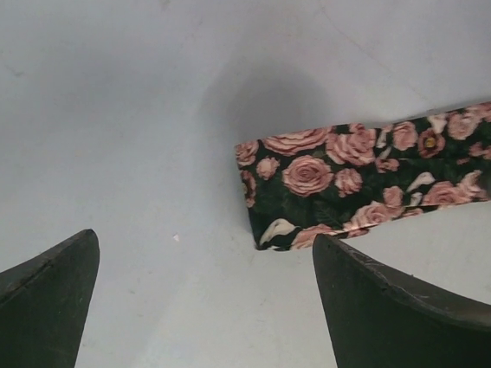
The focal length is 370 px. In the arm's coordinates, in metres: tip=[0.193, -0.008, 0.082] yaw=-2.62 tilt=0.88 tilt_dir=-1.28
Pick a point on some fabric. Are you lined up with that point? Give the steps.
Fabric: at (339, 178)
Where the gripper would land if lowered vertically: (169, 224)
Offset right in the image ≈ 0.079 m
Offset up in the image ≈ 0.027 m
Image right, in the arm's axes = (cos(yaw), sin(yaw)) = (cos(-2.62), sin(-2.62)) = (-0.867, -0.498)
Image up, in the arm's axes = (-sin(yaw), cos(yaw)) = (0.498, -0.867)
Move = offset right × image right + offset up × image up = 0.079 × (-0.867, -0.498) + 0.027 × (0.498, -0.867) = (-0.055, -0.063) m
Target = tip + move = (0.193, -0.008) + (-0.055, -0.063) = (0.138, -0.071) m
Length of the move = √((-0.055)² + (-0.063)²) = 0.084 m
Lined up (within 0.02 m)? 0.084 ≥ 0.02, so no
